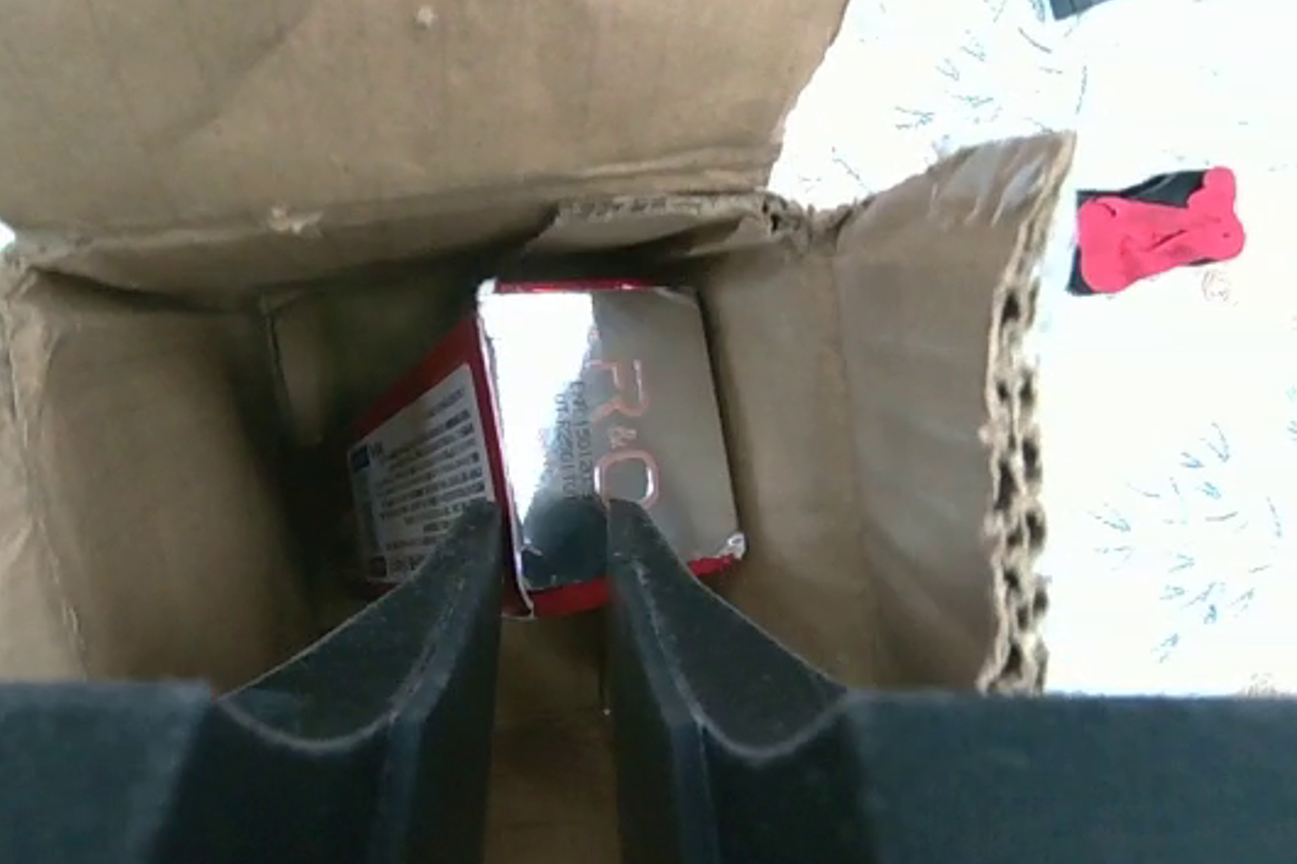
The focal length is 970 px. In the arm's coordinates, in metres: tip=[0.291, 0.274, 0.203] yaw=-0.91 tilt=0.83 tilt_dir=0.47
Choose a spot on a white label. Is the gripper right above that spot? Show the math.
White label: pixel (419, 468)
Spot straight below the gripper: (554, 523)
Gap right in the image: about -0.019 m
Gap up in the image: about 0.003 m
Image right, in the arm's axes = (cos(yaw), sin(yaw)) = (cos(-0.91), sin(-0.91)) = (0.614, -0.790)
Image up, in the arm's axes = (-sin(yaw), cos(yaw)) = (0.790, 0.614)
Move = gap right * image right + gap up * image up = -0.019 * (0.614, -0.790) + 0.003 * (0.790, 0.614) = (-0.009, 0.017) m
Goal = tip + move = (0.291, 0.274) + (-0.009, 0.017) = (0.282, 0.291) m
Length of the move = sqrt((-0.009)^2 + 0.017^2) = 0.019 m
Lined up (within 0.02 m)? 0.019 < 0.02, so yes
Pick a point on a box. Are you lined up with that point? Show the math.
Box: pixel (566, 400)
Spot straight below the gripper: (554, 523)
Gap right in the image: about 0.001 m
Gap up in the image: about 0.019 m
Image right, in the arm's axes = (cos(yaw), sin(yaw)) = (cos(-0.91), sin(-0.91)) = (0.614, -0.790)
Image up, in the arm's axes = (-sin(yaw), cos(yaw)) = (0.790, 0.614)
Move = gap right * image right + gap up * image up = 0.001 * (0.614, -0.790) + 0.019 * (0.790, 0.614) = (0.016, 0.011) m
Goal = tip + move = (0.291, 0.274) + (0.016, 0.011) = (0.307, 0.285) m
Length of the move = sqrt(0.016^2 + 0.011^2) = 0.019 m
Lined up (within 0.02 m)? 0.019 < 0.02, so yes
